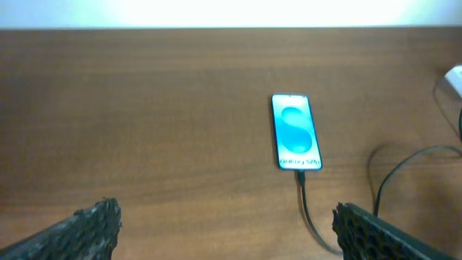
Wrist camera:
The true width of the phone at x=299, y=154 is 3.0 inches.
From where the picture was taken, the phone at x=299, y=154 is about 15.9 inches away.
